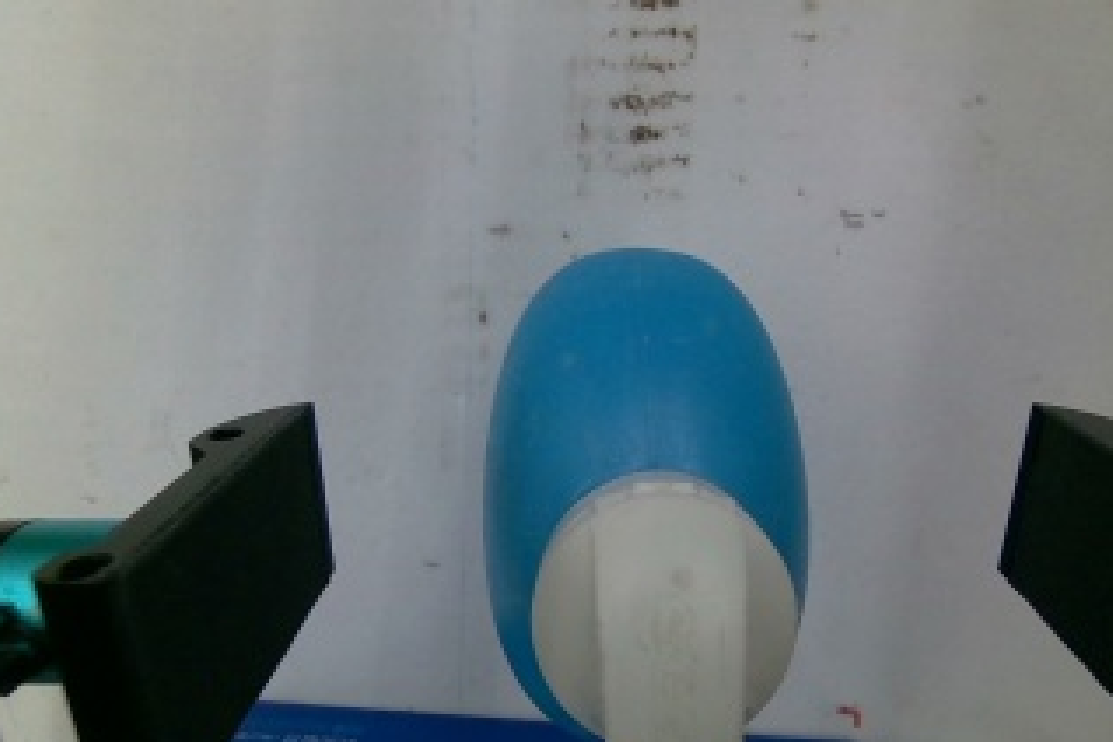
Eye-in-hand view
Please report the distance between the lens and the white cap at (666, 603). Measured from the camera, the white cap at (666, 603) is 8.4 cm away.
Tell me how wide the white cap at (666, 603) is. The estimated width of the white cap at (666, 603) is 3.2 cm.
